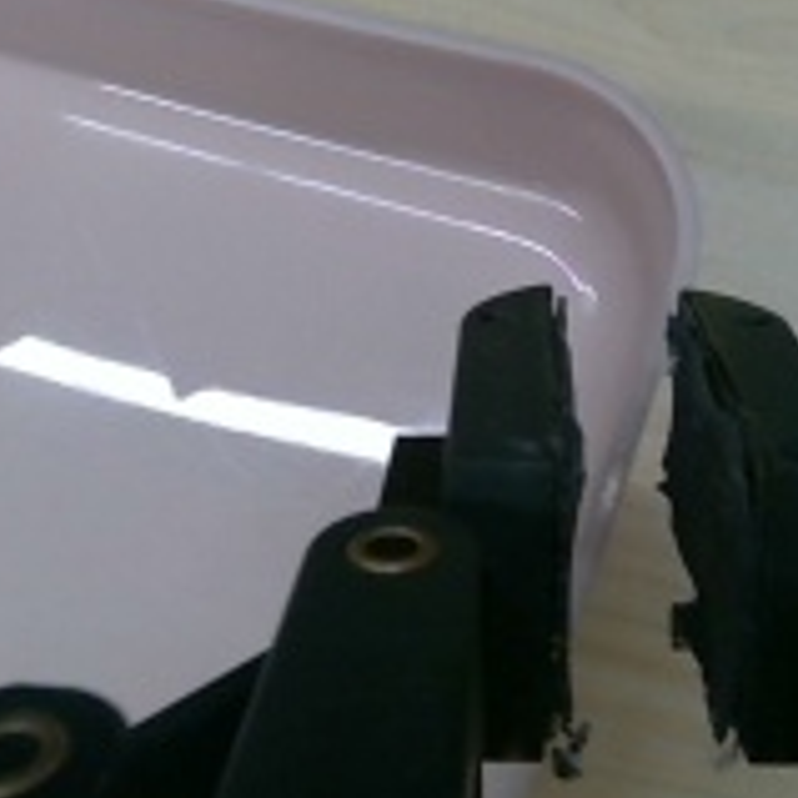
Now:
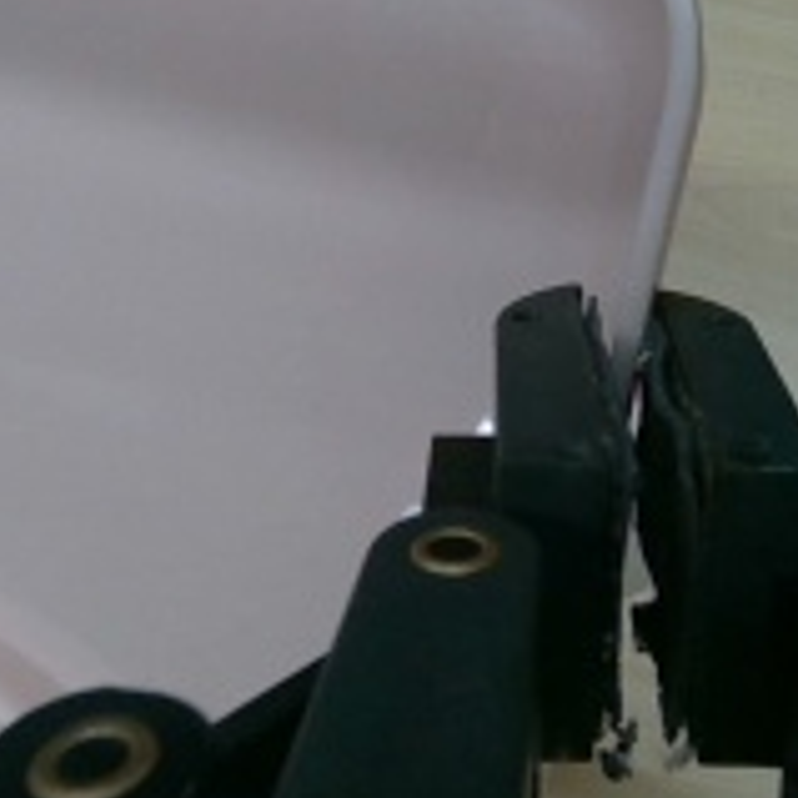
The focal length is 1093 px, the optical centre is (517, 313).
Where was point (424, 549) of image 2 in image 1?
on the gripper
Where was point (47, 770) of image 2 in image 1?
on the gripper
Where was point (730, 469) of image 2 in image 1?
on the gripper
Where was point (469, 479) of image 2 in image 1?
on the gripper
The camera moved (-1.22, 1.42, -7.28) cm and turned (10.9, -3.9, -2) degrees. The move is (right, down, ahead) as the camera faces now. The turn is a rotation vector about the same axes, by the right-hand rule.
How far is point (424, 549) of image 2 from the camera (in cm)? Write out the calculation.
Match in image 1: it moves with the camera, so can't triangulate
Depth by eye ~ 7.2 cm
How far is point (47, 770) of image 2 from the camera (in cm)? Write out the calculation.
Match in image 1: it moves with the camera, so can't triangulate
Depth by eye ~ 5.5 cm
